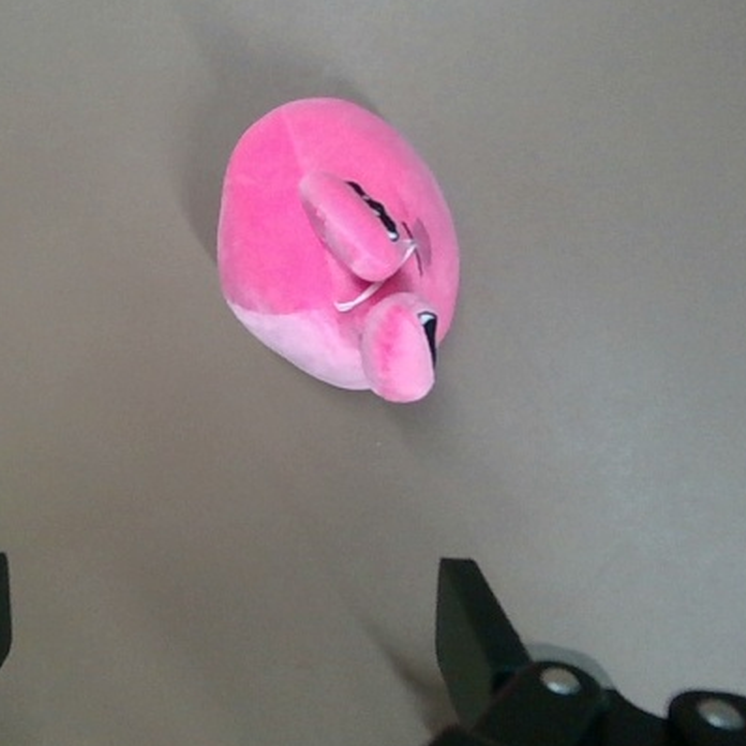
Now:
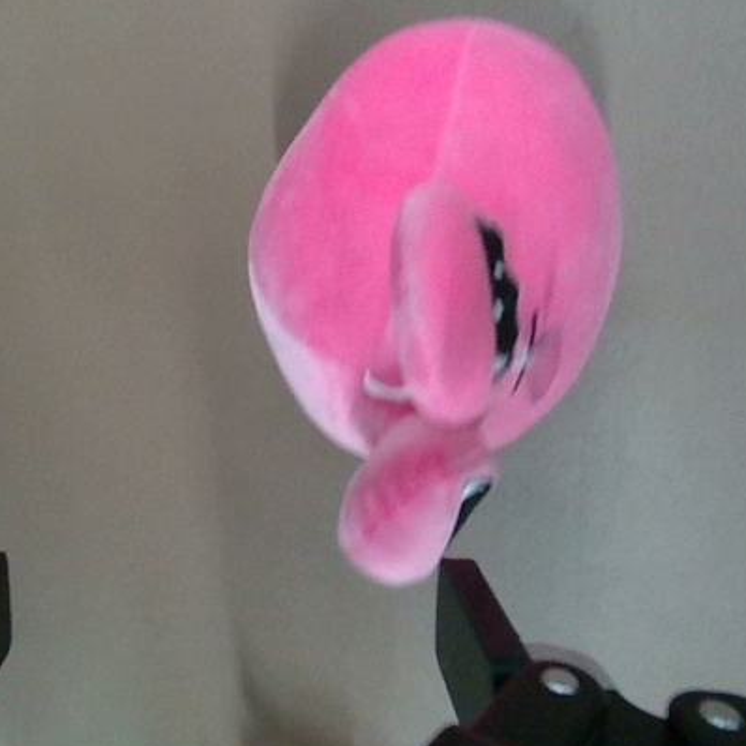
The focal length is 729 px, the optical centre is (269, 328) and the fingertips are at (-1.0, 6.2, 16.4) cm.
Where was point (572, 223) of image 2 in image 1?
[394, 168]
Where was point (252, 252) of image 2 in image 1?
[231, 295]
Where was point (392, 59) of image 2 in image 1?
[249, 144]
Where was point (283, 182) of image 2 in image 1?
[227, 241]
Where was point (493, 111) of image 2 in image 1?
[318, 136]
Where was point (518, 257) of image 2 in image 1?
[373, 192]
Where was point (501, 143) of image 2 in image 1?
[331, 147]
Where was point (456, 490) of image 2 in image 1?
[414, 318]
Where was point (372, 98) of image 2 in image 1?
[250, 168]
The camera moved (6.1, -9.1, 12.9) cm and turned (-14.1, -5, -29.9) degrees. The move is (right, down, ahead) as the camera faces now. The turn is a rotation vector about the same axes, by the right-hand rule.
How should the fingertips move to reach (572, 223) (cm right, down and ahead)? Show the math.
Match in image 1: (394, 168)
Lens distortion: small
Without the rotation = (394, 168) rotated by (14.1, 5, 29.9) degrees = (589, 81)
Shift in y = 81 − 223 = -142 px
Pixels from centre = 81 − 328 = -247 px
Depth = (focal length × move down − pixels from centre × move ahead) / shift = (729 × (-9.1) − (-247) × 12.9) / (-142) = (-6633.9 − (-3186.3)) / (-142) = -3447.6 / (-142) = 24.3 cm
Right of the camera = (x − centre x) × depth / focal length = (572 − 269) × 24.3 / 729 = 10.1 cm
Down from the camera = (y − centre y) × depth / focal length = (223 − 328) × 24.3 / 729 = -3.5 cm
From the fingertips = (right, down, depth) − fingertips = (10.1, -3.5, 24.3) − (-1.0, 6.2, 16.4) = (11.1, -9.7, 7.9) cm
Would closing now pinch that exact spot? no
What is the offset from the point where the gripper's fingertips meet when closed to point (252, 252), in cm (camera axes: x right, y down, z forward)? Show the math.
Match in image 1: (231, 295)
Lens distortion: small
Without the rotation = (231, 295) rotated by (14.1, 5, 29.9) degrees = (362, 119)
Shift in y = 119 − 252 = -133 px
Pixels from centre = 119 − 328 = -209 px
Depth = (focal length × move down − pixels from centre × move ahead) / shift = (729 × (-9.1) − (-209) × 12.9) / (-133) = (-6633.9 − (-2696.1)) / (-133) = -3937.8 / (-133) = 29.6 cm
Right of the camera = (x − centre x) × depth / focal length = (252 − 269) × 29.6 / 729 = -0.7 cm
Down from the camera = (y − centre y) × depth / focal length = (252 − 328) × 29.6 / 729 = -3.1 cm
From the fingertips = (right, down, depth) − fingertips = (-0.7, -3.1, 29.6) − (-1.0, 6.2, 16.4) = (0.3, -9.3, 13.2) cm
Would closing now pinch that exact spot? no
